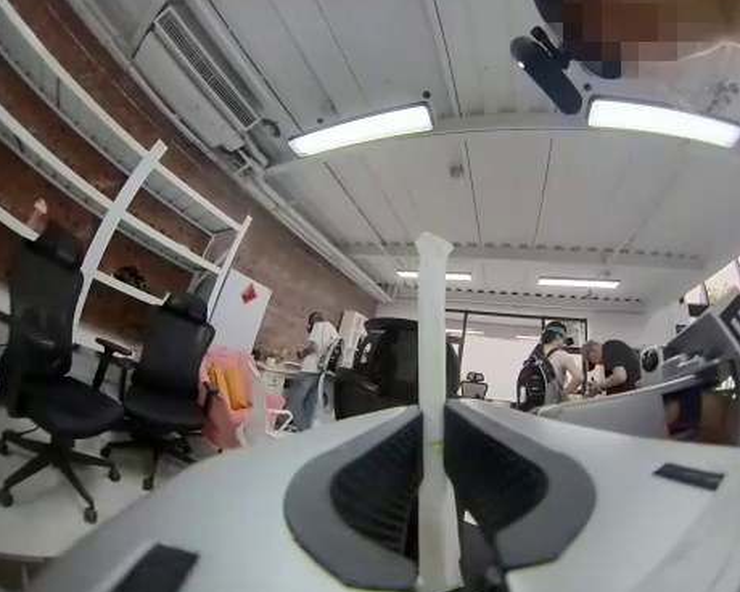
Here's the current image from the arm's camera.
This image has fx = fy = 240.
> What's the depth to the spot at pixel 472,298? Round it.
I'd say 3.8 m.
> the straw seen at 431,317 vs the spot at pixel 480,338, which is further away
the spot at pixel 480,338
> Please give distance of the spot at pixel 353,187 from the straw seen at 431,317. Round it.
approx 2.4 m
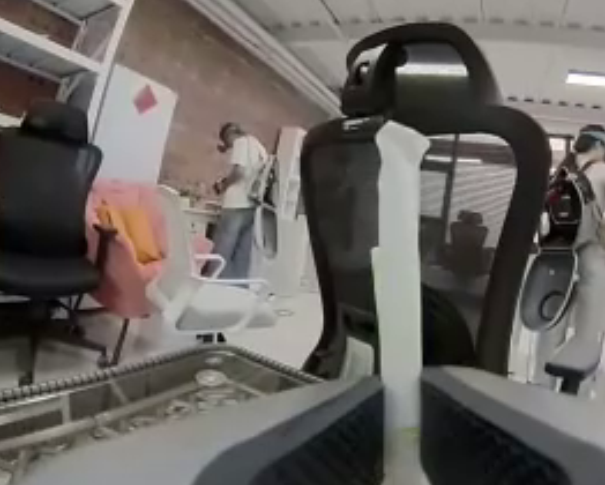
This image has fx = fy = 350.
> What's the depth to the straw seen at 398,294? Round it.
I'd say 0.1 m.
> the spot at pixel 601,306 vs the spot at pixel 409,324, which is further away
the spot at pixel 601,306
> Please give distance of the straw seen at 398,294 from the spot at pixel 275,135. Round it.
approx 3.6 m
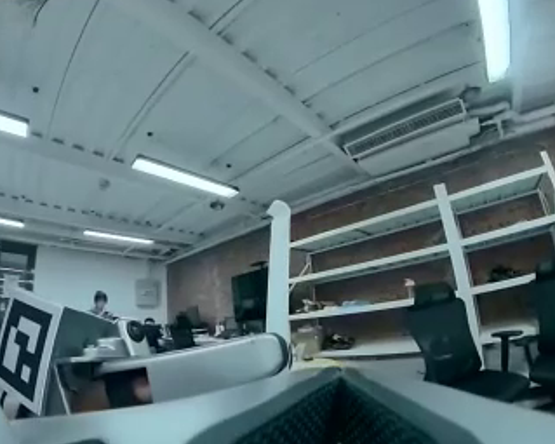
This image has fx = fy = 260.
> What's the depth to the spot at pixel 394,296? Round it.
I'd say 2.4 m.
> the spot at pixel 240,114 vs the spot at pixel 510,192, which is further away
the spot at pixel 240,114
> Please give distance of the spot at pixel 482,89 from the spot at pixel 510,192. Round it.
approx 0.9 m
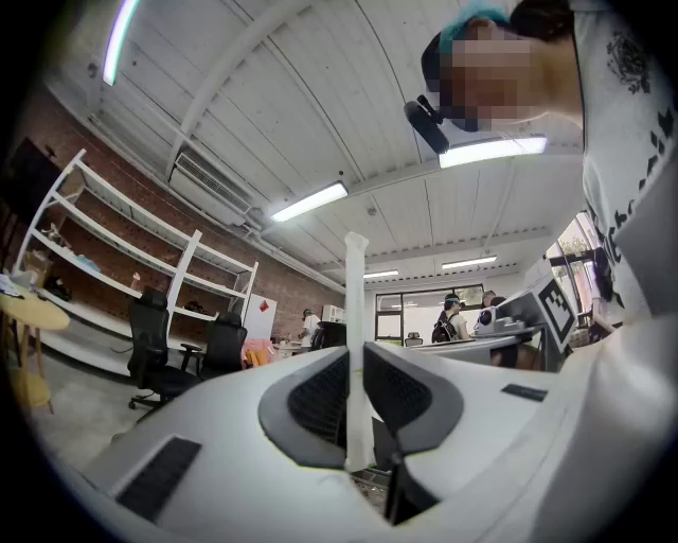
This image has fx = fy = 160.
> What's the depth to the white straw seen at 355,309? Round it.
I'd say 0.1 m.
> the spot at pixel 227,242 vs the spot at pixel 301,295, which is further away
the spot at pixel 301,295
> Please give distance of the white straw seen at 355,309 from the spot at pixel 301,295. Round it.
approx 3.4 m
